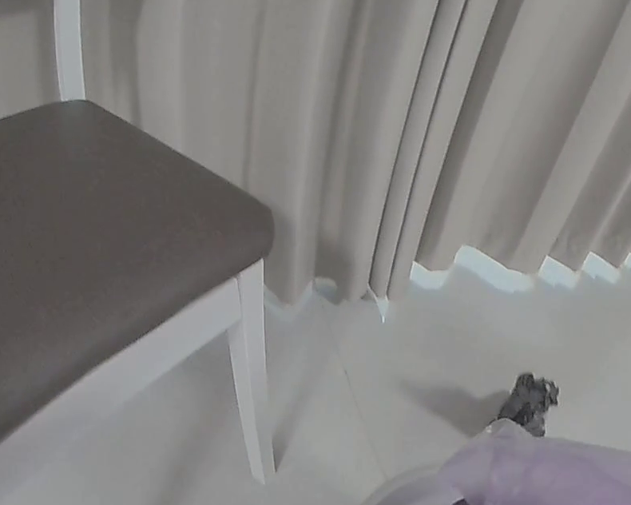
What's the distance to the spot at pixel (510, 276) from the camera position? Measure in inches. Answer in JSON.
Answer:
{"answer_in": 39.8}
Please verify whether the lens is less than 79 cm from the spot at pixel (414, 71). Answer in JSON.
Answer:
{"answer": true}
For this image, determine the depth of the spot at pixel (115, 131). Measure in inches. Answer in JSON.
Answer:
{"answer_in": 16.4}
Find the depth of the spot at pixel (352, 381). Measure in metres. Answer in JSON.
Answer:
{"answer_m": 0.734}
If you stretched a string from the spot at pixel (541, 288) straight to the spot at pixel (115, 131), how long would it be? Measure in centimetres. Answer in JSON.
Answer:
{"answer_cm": 100.2}
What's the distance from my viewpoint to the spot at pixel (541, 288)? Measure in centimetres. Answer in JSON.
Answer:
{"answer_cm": 98.6}
